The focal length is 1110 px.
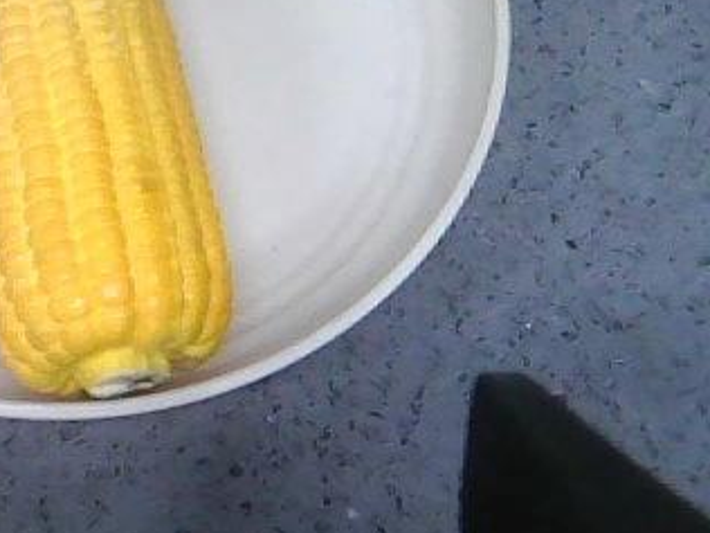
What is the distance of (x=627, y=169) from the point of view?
0.906ft

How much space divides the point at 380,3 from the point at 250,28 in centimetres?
3.3

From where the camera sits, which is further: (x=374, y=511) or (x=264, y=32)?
(x=264, y=32)

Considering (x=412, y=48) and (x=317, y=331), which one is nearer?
(x=317, y=331)

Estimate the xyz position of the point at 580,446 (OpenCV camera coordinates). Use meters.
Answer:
(0.020, 0.016, 0.103)

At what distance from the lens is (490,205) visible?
0.881 ft

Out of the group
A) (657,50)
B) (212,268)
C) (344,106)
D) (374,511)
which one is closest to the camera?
(212,268)

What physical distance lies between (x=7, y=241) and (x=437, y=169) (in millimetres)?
97

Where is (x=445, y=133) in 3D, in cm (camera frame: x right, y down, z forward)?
(2.1, -3.0, 25.3)

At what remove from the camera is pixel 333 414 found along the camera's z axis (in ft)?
0.803

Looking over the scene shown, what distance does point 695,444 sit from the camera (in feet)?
0.837

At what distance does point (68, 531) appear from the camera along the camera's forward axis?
0.229m

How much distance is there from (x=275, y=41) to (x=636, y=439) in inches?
4.85

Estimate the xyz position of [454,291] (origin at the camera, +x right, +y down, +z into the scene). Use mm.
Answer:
(23, 5, 259)

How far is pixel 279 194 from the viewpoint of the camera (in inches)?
10.11

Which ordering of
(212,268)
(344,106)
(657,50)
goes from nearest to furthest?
(212,268)
(344,106)
(657,50)

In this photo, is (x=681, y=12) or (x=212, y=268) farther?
(x=681, y=12)

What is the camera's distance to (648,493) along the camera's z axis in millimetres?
96

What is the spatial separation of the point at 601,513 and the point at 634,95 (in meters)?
0.208

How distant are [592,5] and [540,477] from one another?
0.215m

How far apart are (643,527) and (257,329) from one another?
15.4 cm

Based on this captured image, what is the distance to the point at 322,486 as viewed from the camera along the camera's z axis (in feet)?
0.785

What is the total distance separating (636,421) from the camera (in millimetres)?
255
